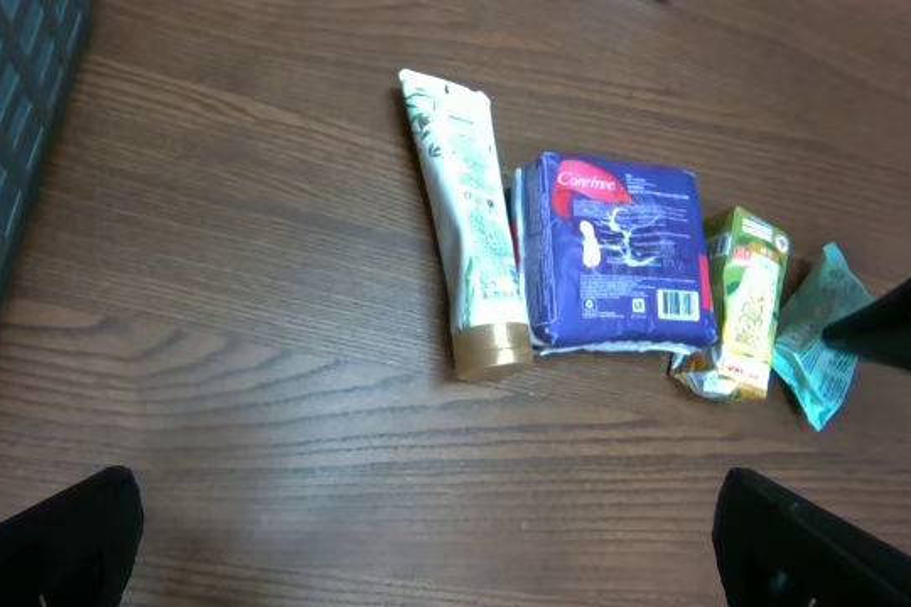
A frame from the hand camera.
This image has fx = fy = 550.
the green packet at (815, 370) forward offset from fingertips along the approach axis = 27.3 cm
hand lateral shift for the printed barcode at (677, 302) = right: 16.5 cm
the printed barcode at (677, 302) forward separation from the gripper tips along the approach axis = 24.4 cm
